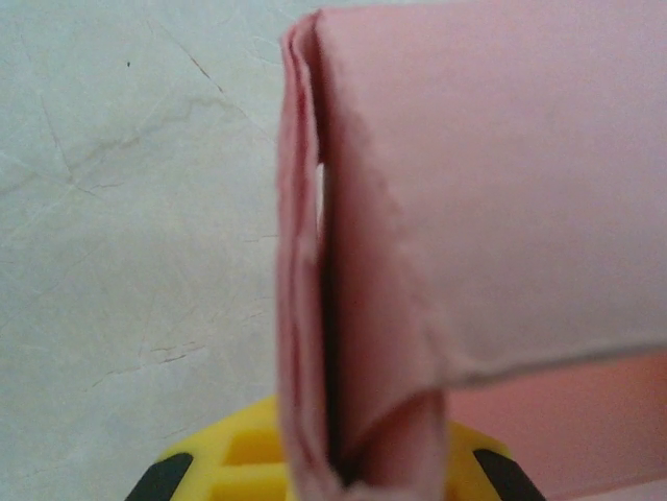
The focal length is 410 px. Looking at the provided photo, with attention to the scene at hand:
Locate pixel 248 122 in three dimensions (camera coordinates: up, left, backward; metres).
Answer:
(0.057, 0.035, -0.179)

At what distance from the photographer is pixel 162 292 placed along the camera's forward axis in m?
0.151

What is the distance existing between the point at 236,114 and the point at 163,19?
0.143ft

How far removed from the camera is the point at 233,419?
0.074 metres

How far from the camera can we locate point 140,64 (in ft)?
0.493

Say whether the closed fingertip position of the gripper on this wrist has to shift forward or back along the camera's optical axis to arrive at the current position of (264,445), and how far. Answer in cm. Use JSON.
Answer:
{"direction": "back", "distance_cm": 2.2}

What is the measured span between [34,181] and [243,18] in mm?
111

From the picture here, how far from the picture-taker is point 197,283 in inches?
6.31

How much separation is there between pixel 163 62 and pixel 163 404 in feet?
0.423

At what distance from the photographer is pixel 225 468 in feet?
0.194

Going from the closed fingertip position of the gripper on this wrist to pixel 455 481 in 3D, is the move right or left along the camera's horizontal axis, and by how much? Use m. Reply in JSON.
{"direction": "right", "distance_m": 0.017}

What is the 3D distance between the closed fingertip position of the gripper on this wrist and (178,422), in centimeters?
8.7

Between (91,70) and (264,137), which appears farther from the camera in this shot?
(264,137)

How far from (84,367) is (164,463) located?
0.092 metres

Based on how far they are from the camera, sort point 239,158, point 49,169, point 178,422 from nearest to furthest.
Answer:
1. point 49,169
2. point 178,422
3. point 239,158

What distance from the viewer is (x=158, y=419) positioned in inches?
5.82

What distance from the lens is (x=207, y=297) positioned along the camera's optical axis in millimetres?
163

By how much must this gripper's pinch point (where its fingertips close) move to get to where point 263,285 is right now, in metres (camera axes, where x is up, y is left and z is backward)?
(0.021, 0.029, -0.087)

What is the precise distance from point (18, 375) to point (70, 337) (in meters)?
0.017

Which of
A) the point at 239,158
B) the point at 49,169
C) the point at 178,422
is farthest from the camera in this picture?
the point at 239,158

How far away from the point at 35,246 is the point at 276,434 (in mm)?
106

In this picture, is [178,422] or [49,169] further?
[178,422]

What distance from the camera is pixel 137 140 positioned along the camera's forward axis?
14.8 centimetres

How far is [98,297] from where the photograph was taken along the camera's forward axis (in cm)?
13.7

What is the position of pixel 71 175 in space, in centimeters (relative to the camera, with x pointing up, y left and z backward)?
(2.5, 8.5, -13.4)

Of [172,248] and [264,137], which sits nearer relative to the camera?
[172,248]

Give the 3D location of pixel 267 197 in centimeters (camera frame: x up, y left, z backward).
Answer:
(2.4, 2.7, -18.3)
